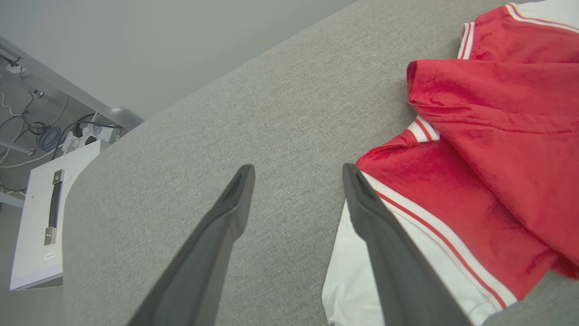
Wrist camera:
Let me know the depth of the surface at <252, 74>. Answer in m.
Its depth is about 0.317 m.
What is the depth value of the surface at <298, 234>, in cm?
21.5 cm, roughly.
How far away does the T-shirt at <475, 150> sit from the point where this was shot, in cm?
About 18.0 cm from the camera.
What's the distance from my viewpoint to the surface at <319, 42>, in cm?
It's 31.1 cm away.
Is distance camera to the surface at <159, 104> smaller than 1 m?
Yes.
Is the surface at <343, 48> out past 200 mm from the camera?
Yes.
